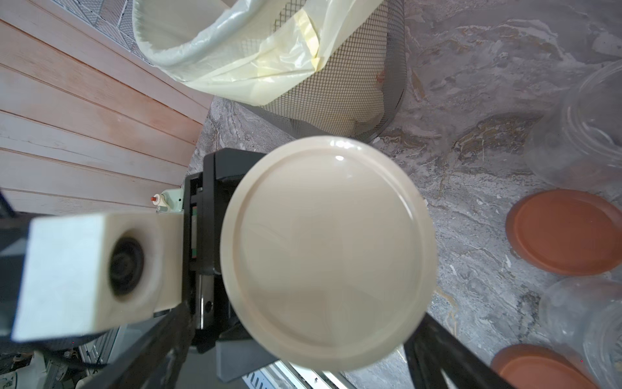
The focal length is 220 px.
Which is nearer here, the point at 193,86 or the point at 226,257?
the point at 226,257

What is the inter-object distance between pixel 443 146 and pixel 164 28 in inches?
14.79

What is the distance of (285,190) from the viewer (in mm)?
84

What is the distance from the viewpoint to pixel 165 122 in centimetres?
60.6

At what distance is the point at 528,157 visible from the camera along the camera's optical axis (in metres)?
0.254

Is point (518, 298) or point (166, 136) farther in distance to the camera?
point (166, 136)

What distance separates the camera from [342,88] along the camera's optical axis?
0.246 meters

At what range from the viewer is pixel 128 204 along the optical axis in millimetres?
615

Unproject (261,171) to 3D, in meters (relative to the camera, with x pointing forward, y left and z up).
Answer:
(0.083, 0.014, 0.007)

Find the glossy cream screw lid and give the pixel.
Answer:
(327, 252)

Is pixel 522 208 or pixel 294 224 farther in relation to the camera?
pixel 522 208

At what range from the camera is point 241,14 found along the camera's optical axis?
0.126m

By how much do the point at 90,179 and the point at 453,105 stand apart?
2.532ft

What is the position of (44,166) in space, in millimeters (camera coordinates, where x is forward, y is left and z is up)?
(468, 549, 52)

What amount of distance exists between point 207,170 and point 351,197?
9.5 centimetres

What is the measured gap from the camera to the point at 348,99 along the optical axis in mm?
272

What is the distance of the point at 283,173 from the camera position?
8.4cm

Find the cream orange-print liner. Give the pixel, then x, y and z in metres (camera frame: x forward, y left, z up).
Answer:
(353, 101), at (0.281, -0.071, 0.110)

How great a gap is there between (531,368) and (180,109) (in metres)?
0.802
